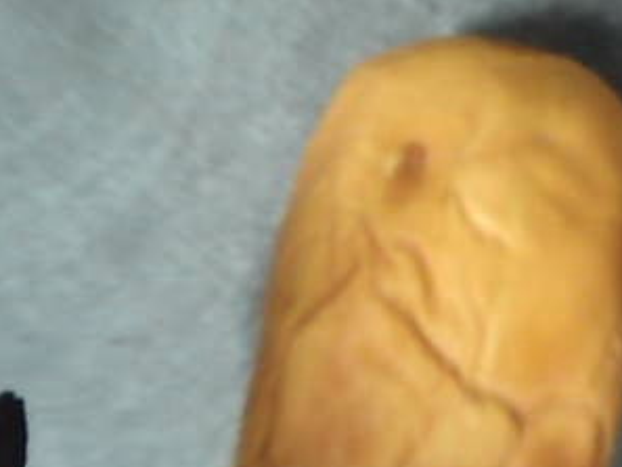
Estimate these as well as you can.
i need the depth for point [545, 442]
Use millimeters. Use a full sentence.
The estimated depth of point [545, 442] from the camera is 99 millimetres.
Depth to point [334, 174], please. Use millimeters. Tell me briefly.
The range from the camera to point [334, 174] is 112 millimetres.
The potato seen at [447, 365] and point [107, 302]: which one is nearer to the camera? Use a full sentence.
Between the potato seen at [447, 365] and point [107, 302], the one more in the foreground is the potato seen at [447, 365].
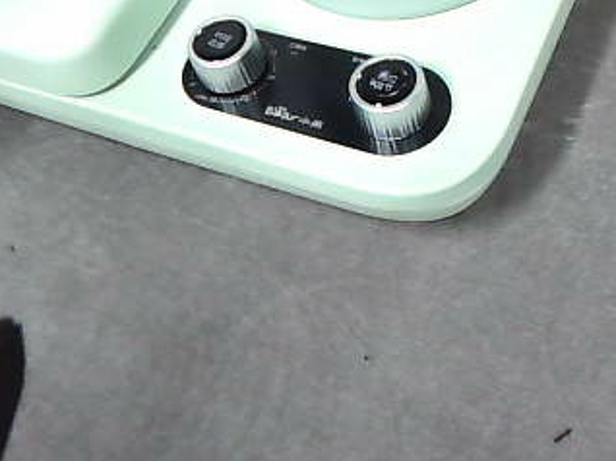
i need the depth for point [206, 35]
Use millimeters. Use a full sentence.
The estimated depth of point [206, 35] from the camera is 400 millimetres.
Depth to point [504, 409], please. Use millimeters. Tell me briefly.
The range from the camera to point [504, 409] is 361 millimetres.
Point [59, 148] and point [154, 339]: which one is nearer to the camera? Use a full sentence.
Between point [59, 148] and point [154, 339], the one more in the foreground is point [154, 339].
